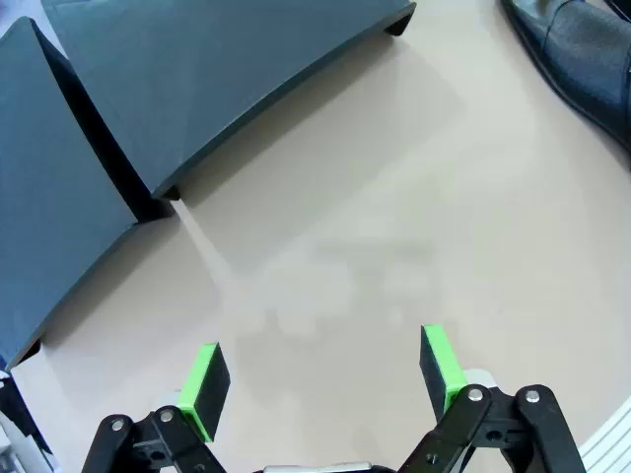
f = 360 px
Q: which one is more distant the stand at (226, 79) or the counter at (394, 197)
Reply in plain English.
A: The more distant is the counter.
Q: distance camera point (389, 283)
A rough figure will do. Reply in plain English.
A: Its depth is about 24 centimeters.
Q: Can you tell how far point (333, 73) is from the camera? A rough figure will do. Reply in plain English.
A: 26 centimeters.
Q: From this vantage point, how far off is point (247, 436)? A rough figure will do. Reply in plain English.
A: The depth is 24 centimeters.
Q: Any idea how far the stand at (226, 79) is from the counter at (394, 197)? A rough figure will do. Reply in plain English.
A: Estimated: 14 centimeters.
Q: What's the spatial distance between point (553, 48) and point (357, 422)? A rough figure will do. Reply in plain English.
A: Straight line: 32 centimeters.
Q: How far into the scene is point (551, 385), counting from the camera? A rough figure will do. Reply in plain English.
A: That's 21 centimeters.
